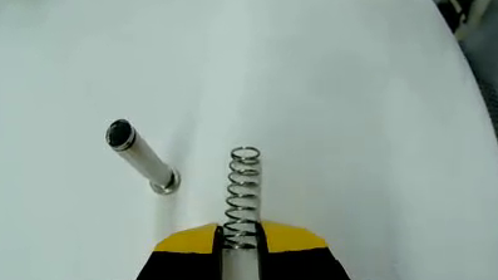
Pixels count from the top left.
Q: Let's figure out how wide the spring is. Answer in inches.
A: Around 0.6 in
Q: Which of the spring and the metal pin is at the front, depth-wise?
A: The metal pin
